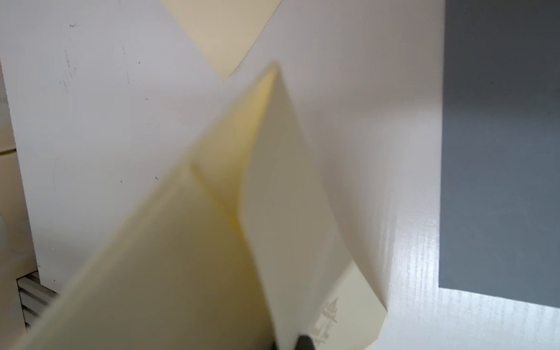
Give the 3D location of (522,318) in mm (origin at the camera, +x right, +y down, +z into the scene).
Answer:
(139, 77, 177)

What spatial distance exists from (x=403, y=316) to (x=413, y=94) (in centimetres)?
13.6

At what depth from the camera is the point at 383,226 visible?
208 millimetres

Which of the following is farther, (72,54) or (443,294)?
(72,54)

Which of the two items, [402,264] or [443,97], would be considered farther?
[402,264]

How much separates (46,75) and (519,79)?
0.451m

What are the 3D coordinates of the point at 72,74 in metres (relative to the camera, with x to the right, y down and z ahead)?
(-0.222, -0.100, 0.346)

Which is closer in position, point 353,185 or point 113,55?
point 353,185

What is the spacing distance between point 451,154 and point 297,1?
13.2cm

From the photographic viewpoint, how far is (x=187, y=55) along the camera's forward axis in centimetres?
26.2

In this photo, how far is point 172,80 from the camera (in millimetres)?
275

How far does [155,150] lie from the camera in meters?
0.302

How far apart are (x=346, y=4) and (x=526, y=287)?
185mm

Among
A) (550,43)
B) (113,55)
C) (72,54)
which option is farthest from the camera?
(72,54)

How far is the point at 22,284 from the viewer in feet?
1.679

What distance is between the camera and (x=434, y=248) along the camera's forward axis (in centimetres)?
19.5

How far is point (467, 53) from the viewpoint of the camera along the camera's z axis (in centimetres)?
16.8

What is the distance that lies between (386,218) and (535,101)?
98mm

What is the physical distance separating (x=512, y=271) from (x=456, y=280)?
0.096 ft

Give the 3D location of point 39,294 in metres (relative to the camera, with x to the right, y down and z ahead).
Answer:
(-0.357, 0.166, 0.482)

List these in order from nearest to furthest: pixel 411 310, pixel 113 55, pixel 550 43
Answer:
pixel 550 43 → pixel 411 310 → pixel 113 55

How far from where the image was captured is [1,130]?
0.475m

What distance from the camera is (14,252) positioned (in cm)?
50.8
